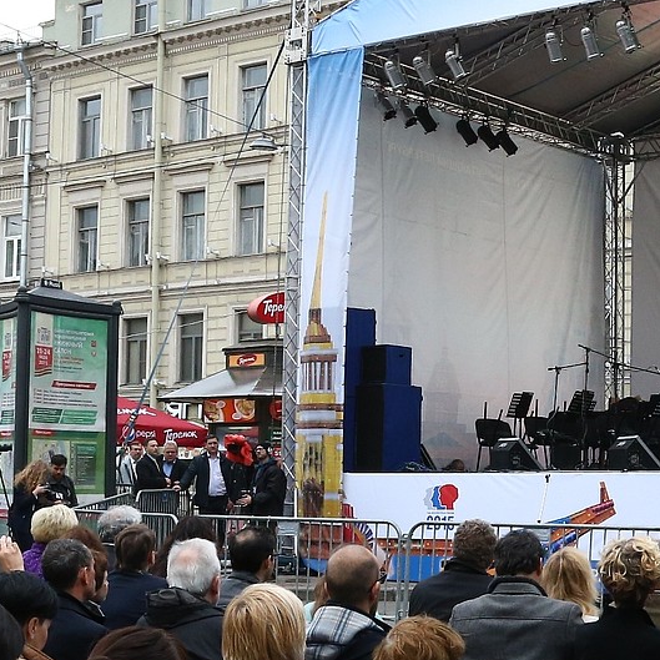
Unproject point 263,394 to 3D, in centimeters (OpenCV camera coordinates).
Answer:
(-99, 98, 2106)

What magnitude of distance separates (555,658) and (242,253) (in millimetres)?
25817

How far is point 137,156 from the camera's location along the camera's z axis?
32.7 metres

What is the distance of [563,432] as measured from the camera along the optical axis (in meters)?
14.0

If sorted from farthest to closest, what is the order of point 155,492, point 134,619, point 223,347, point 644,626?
point 223,347 > point 155,492 > point 134,619 > point 644,626

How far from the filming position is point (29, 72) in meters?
35.2

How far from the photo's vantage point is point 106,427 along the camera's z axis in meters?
12.9

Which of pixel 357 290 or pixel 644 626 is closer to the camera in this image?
pixel 644 626

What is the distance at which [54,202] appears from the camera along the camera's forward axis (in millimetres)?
34684

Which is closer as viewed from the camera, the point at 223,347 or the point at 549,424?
the point at 549,424

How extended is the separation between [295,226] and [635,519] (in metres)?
4.17

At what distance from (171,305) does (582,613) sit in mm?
26748

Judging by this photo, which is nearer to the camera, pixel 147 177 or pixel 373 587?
pixel 373 587

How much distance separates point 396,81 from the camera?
12914 millimetres

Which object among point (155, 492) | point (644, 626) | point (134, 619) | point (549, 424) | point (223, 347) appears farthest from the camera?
point (223, 347)

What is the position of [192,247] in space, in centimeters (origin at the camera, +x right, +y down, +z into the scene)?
(-308, -186, 3182)

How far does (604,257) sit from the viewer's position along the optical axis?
16930mm

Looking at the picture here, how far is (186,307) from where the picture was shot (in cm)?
3131

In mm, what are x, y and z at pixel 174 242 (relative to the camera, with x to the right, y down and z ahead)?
(-3529, -1989, 32052)

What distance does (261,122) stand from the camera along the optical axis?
30.4 m

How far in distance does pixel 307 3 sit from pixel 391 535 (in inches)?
207

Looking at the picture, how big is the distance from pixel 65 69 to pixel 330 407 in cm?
2388

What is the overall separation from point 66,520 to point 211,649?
2.14 m
